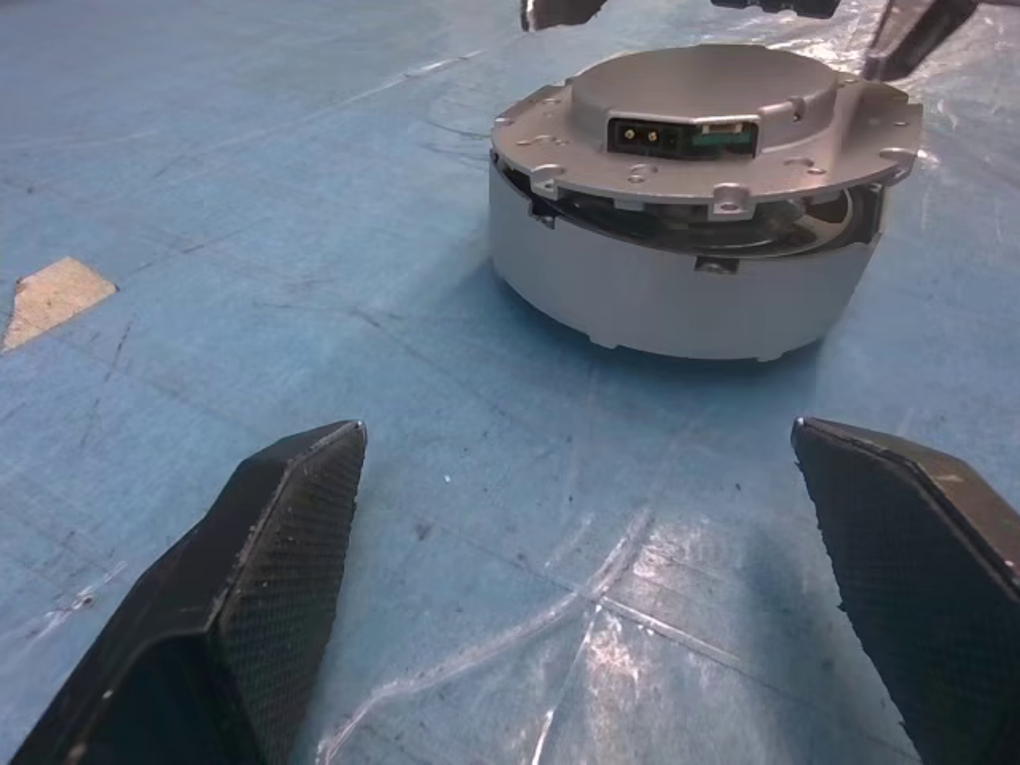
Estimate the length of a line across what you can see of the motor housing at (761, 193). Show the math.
Physical size ≈ 8.2 cm
Edge pixels: (490, 249), (913, 163)
Apparent size = √((913 - 490)² + (249 - 163)²) = 432 px
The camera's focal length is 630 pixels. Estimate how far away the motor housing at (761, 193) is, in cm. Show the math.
Depth = focal length · physical size / apparent size = 630 · 8.2 / 432 = 12.0 cm
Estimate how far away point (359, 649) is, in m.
0.092
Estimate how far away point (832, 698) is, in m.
0.089
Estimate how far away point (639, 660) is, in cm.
9.2
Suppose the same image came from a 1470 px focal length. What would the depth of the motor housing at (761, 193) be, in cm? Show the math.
Depth = focal length · physical size / apparent size = 1470 · 8.2 / 432 = 27.9 cm
